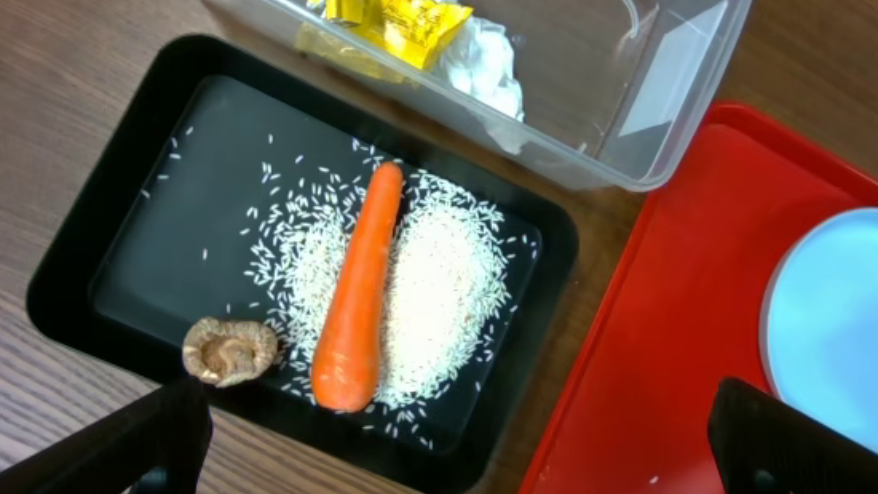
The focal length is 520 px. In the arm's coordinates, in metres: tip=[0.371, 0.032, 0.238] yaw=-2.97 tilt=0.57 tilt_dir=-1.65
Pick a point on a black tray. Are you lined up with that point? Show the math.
Black tray: pixel (128, 283)
Where the gripper would land: (402, 307)
Gap right in the image ≈ -0.167 m
Gap up in the image ≈ 0.014 m
Image right, in the arm's axes = (cos(yaw), sin(yaw)) = (cos(-2.97), sin(-2.97)) = (-0.985, -0.171)
Image up, in the arm's axes = (-sin(yaw), cos(yaw)) = (0.171, -0.985)
Move = gap right * image right + gap up * image up = -0.167 * (-0.985, -0.171) + 0.014 * (0.171, -0.985) = (0.167, 0.015) m
Goal = tip + move = (0.371, 0.032) + (0.167, 0.015) = (0.538, 0.047) m
Distance to move = sqrt(0.167^2 + 0.015^2) = 0.168 m
Lined up (within 0.02 m)? 0.168 >= 0.02, so no
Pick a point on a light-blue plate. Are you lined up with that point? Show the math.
Light-blue plate: pixel (869, 304)
Where the gripper would land: (402, 307)
Gap right in the image ≈ 0.356 m
Gap up in the image ≈ 0.000 m
Image right, in the arm's axes = (cos(yaw), sin(yaw)) = (cos(-2.97), sin(-2.97)) = (-0.985, -0.171)
Image up, in the arm's axes = (-sin(yaw), cos(yaw)) = (0.171, -0.985)
Move = gap right * image right + gap up * image up = 0.356 * (-0.985, -0.171) + 0.000 * (0.171, -0.985) = (-0.351, -0.061) m
Goal = tip + move = (0.371, 0.032) + (-0.351, -0.061) = (0.020, -0.029) m
Distance to move = sqrt((-0.351)^2 + (-0.061)^2) = 0.356 m
Lined up (within 0.02 m)? 0.356 >= 0.02, so no
